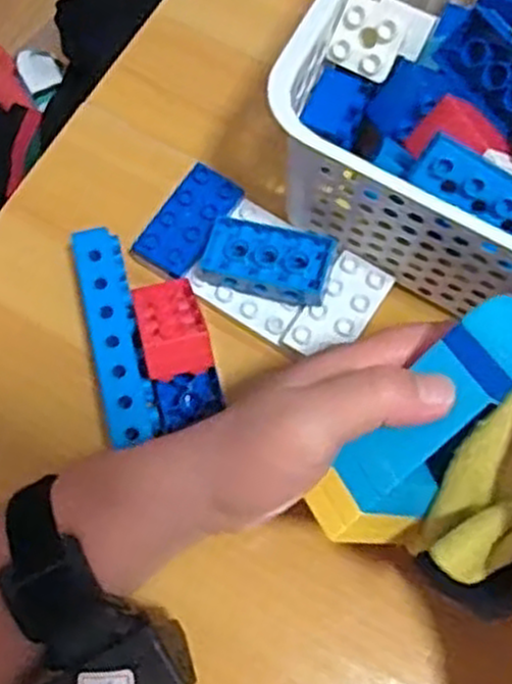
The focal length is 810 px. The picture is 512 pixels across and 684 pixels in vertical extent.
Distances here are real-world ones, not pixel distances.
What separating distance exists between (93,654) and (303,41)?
28.3 centimetres

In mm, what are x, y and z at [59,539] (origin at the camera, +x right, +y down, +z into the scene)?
(-79, 79, 319)

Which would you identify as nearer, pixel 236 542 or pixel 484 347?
pixel 484 347

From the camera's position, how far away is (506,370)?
295mm

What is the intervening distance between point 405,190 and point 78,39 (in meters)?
0.464

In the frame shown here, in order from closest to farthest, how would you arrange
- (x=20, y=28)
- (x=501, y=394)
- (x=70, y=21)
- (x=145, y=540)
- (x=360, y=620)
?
(x=501, y=394)
(x=145, y=540)
(x=360, y=620)
(x=70, y=21)
(x=20, y=28)

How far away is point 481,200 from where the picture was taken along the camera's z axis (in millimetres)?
352

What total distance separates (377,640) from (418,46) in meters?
0.305

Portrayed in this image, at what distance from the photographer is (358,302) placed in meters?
0.425

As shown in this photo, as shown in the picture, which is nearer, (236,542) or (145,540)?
(145,540)

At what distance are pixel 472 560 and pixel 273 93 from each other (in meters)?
0.211

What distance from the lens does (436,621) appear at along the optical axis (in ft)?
1.273

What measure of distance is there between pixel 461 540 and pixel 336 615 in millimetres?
94

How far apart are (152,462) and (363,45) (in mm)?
219

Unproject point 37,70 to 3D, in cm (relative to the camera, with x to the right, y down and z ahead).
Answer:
(-19.4, -23.9, 70.2)

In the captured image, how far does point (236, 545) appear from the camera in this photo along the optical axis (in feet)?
1.332

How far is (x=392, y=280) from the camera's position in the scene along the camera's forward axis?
0.430 meters

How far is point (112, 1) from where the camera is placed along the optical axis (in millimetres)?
719

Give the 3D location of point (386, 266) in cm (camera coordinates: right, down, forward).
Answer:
(6.9, -4.0, 43.3)

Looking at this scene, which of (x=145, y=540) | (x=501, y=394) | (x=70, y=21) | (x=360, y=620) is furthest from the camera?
(x=70, y=21)

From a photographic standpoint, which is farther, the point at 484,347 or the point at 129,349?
the point at 129,349

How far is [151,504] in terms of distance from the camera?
326 mm

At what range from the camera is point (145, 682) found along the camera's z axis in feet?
1.087
